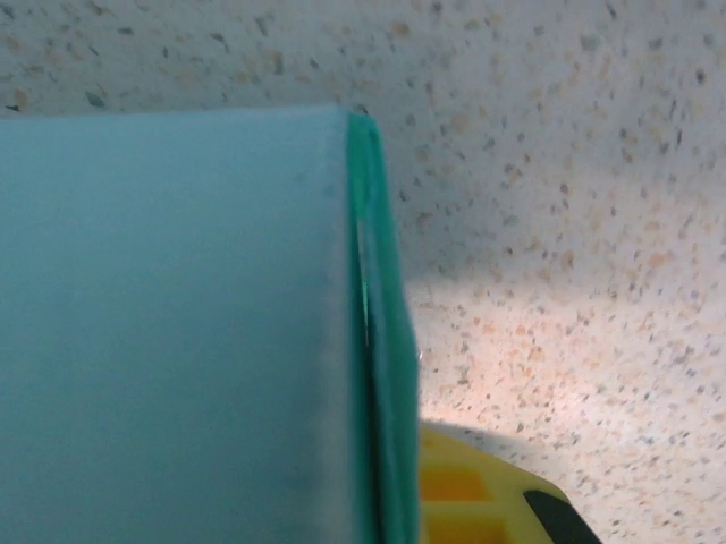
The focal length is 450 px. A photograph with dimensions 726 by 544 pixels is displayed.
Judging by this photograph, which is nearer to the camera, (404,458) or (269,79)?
(404,458)

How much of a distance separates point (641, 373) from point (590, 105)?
81mm

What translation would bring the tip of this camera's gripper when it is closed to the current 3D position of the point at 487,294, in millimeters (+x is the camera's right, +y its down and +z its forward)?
(32, -30, 30)

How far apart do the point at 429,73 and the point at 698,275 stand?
0.091 m

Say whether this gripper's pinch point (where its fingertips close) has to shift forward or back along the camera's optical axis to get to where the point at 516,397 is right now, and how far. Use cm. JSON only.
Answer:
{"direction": "forward", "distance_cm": 4.3}

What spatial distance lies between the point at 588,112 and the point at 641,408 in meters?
0.093

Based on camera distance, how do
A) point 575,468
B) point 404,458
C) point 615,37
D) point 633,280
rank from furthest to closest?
point 575,468 → point 633,280 → point 615,37 → point 404,458

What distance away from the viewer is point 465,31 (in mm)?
98

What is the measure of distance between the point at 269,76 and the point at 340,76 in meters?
0.017

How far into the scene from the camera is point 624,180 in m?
0.110

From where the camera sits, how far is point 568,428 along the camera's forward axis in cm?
14.0

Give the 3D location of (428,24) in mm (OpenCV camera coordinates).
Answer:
(14, -56, 98)

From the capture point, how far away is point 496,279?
121 millimetres

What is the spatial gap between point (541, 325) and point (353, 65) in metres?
0.086

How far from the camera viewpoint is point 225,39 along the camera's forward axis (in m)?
0.099

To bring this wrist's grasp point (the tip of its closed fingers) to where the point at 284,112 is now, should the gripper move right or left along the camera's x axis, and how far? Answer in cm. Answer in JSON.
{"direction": "left", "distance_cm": 2.1}

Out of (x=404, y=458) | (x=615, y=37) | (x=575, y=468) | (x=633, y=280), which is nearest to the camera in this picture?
(x=404, y=458)

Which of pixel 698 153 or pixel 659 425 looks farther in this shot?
pixel 659 425

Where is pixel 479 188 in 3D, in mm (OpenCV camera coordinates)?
(29, -22, 112)

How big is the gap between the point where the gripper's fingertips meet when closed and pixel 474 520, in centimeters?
3.8

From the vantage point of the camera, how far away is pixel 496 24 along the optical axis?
98 mm

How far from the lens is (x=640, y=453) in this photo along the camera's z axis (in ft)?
0.473

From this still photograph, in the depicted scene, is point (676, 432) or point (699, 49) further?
point (676, 432)

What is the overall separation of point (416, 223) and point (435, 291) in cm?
2.0

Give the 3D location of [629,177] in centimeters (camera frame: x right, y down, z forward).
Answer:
(6.6, -2.5, 11.0)

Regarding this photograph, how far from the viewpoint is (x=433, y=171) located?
0.361 feet

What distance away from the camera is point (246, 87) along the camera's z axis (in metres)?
0.103
